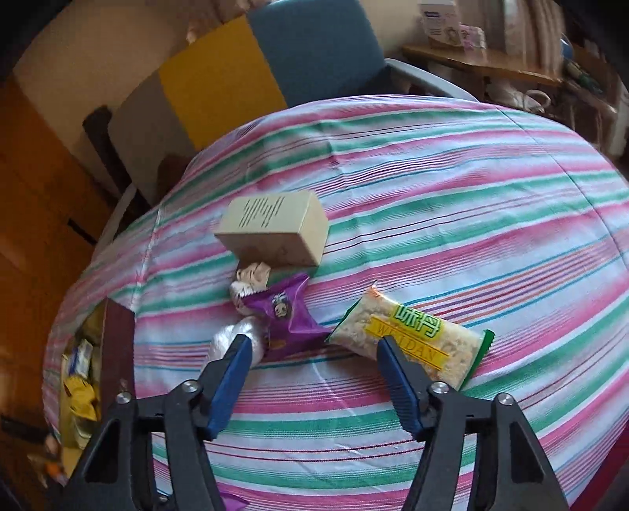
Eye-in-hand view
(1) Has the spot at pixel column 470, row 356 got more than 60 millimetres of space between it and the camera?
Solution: Yes
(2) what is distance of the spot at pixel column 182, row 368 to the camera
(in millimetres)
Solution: 216 millimetres
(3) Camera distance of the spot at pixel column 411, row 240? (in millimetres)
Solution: 210 millimetres
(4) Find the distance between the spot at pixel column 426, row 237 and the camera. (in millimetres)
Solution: 206 millimetres
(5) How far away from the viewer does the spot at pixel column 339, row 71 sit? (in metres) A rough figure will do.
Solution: 0.58 metres
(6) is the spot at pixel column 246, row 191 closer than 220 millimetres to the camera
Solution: No
